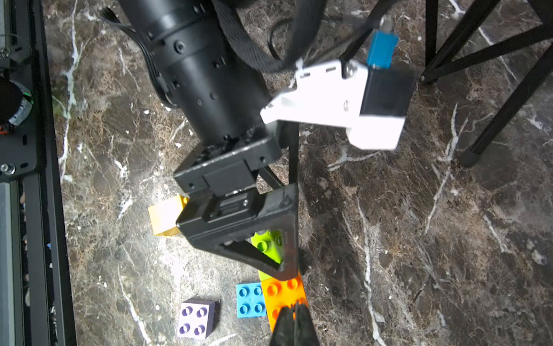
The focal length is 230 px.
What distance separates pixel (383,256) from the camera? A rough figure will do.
approx. 27 centimeters
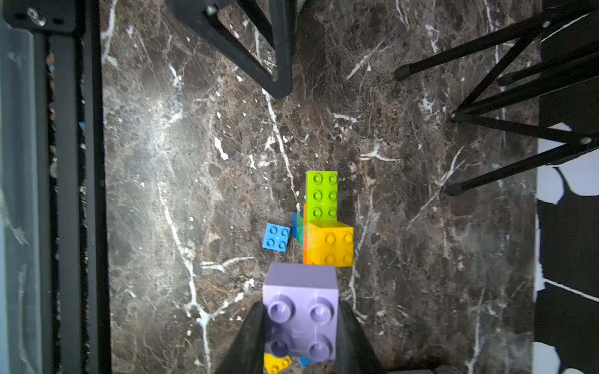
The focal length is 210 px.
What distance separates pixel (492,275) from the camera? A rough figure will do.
approx. 38 centimeters
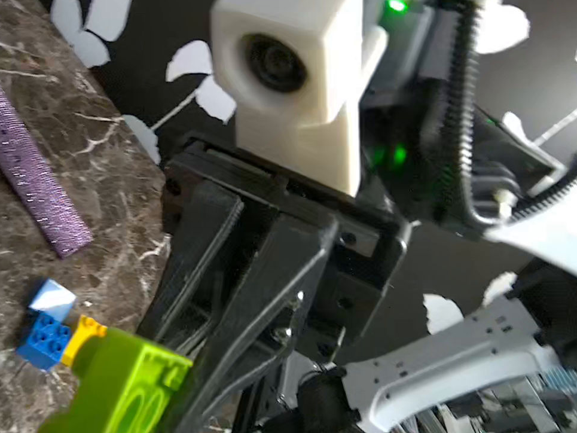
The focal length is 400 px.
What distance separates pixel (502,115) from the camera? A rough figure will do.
approx. 67 centimeters
